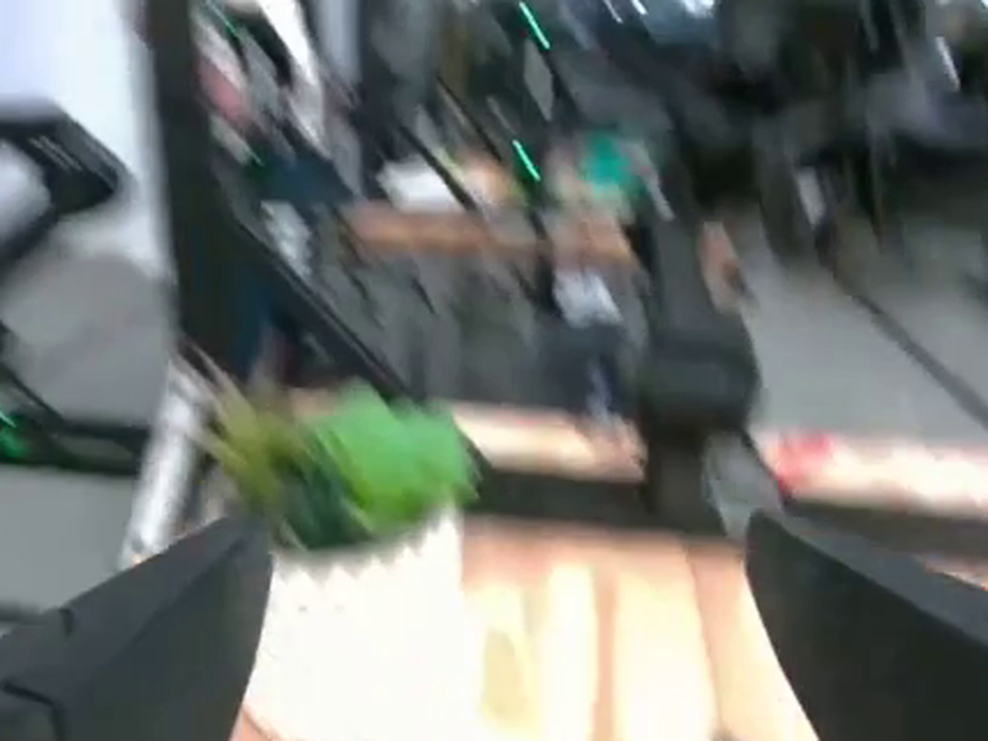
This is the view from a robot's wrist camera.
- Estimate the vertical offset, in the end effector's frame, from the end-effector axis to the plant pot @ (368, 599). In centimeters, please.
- 14.8 cm down
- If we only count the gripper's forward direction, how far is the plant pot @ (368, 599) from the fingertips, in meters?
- 0.202 m
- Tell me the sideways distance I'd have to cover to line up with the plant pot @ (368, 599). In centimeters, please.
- 5.4 cm left
